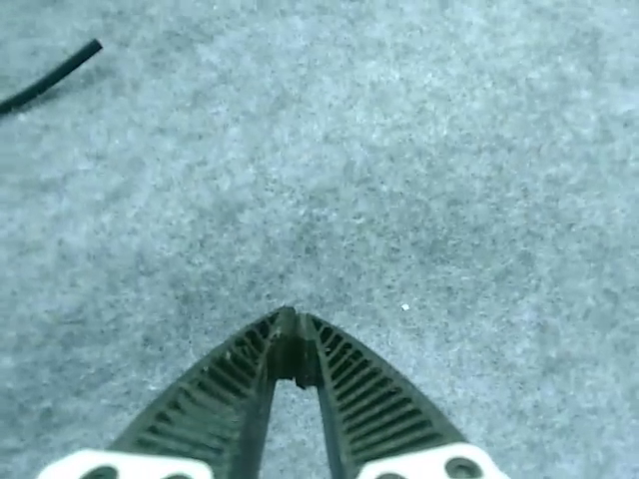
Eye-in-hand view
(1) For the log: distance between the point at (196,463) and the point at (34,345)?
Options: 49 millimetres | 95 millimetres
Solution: 95 millimetres
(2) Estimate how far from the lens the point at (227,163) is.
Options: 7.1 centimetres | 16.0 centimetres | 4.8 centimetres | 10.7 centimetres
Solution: 16.0 centimetres
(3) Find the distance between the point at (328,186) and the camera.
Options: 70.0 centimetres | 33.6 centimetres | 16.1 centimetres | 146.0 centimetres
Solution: 16.1 centimetres
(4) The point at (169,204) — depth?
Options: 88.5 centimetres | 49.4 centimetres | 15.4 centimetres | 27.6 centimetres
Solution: 15.4 centimetres
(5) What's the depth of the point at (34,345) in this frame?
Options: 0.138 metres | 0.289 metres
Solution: 0.138 metres
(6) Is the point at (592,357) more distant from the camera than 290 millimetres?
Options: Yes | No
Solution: No
